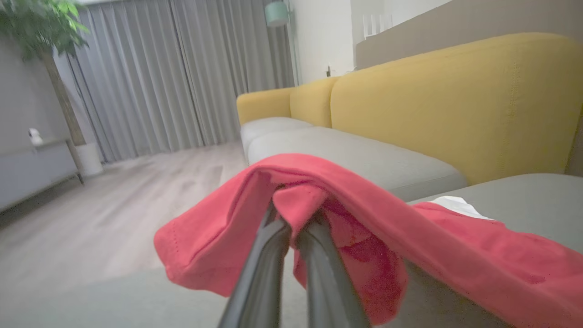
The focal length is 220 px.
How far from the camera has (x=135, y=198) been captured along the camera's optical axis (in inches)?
64.91

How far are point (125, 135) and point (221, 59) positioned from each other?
5.729ft

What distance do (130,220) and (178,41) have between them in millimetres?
2690

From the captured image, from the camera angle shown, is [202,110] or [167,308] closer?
[167,308]

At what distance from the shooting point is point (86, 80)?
283.5cm

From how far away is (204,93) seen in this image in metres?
3.208

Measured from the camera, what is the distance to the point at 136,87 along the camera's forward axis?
2.992 m

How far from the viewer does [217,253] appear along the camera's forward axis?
0.364 ft

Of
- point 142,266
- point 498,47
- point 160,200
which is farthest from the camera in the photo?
point 160,200

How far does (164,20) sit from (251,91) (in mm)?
1410

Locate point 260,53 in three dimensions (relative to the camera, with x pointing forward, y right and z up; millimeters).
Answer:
(3219, -456, 1761)

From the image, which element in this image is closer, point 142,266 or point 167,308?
point 167,308

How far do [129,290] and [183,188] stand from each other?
1563 millimetres

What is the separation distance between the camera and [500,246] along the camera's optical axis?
22.0 cm

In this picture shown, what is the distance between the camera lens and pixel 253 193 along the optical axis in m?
0.099

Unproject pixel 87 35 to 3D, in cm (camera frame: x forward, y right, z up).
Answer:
(268.9, -261.3, 177.0)

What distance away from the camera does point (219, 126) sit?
11.113 ft

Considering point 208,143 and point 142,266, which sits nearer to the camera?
point 142,266

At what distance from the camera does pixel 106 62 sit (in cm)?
282.8

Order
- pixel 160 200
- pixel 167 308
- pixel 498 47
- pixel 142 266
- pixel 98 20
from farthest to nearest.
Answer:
pixel 98 20
pixel 160 200
pixel 142 266
pixel 498 47
pixel 167 308

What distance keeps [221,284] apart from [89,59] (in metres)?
4.024

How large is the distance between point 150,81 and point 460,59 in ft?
11.588

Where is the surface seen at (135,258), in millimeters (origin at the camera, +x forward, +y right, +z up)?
(959, -689, -370)
